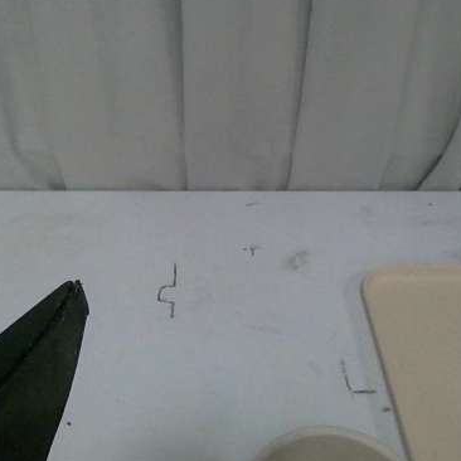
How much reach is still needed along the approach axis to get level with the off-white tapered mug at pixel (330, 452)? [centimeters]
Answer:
7.4 centimeters forward.
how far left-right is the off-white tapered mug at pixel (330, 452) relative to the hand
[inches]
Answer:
Something like 1.6 inches right.
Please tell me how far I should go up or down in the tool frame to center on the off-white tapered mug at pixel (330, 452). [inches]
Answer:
Move 7.0 inches down.
